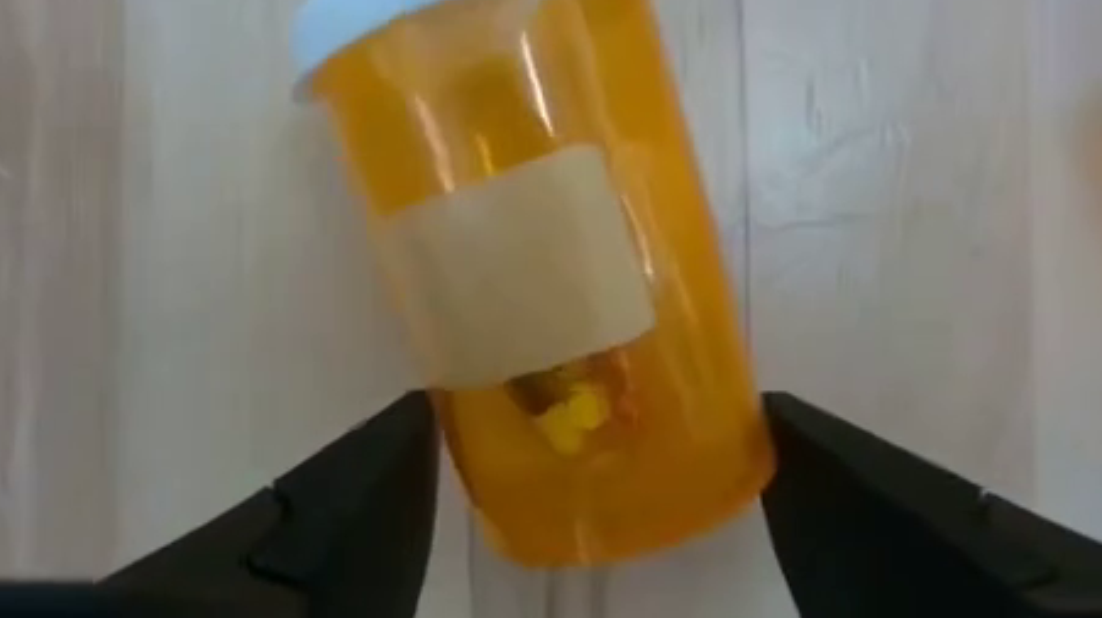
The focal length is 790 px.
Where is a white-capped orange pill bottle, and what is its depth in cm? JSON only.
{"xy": [482, 64], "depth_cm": 8.2}
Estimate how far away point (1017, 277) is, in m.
0.120
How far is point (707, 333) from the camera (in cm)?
9.0
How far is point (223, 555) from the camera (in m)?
0.061
